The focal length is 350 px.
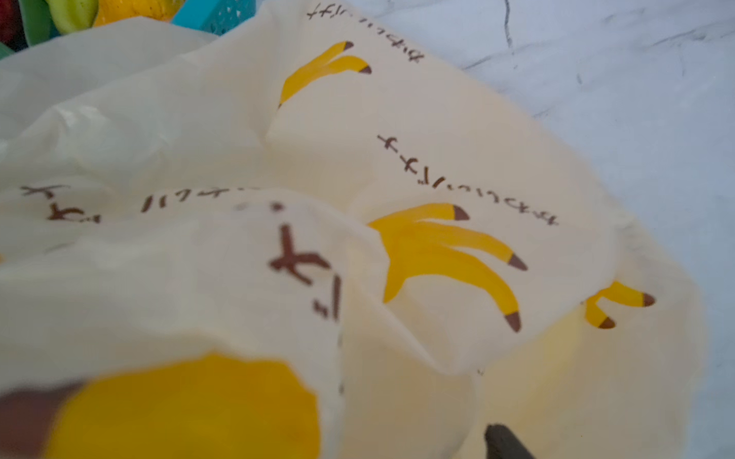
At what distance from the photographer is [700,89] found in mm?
330

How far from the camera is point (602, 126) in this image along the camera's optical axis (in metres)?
0.311

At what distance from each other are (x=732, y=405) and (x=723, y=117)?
0.790ft

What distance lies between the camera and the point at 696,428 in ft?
0.745

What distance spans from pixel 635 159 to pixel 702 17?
0.652ft

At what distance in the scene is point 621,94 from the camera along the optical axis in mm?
324

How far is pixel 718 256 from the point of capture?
10.70 inches

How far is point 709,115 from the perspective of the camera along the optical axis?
32.0 centimetres

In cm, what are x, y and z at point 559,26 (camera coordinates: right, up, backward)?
(19.1, 18.9, -35.0)

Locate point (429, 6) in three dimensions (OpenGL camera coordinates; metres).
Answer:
(0.062, 0.207, -0.353)

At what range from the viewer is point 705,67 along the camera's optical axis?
0.340 meters

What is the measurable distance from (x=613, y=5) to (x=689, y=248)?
24.7 cm

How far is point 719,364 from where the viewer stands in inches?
9.55

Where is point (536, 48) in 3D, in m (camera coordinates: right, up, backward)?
(0.164, 0.163, -0.339)

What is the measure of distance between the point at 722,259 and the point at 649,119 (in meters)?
0.126

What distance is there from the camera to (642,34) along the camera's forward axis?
1.153 feet

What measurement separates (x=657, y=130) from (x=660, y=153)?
0.023m
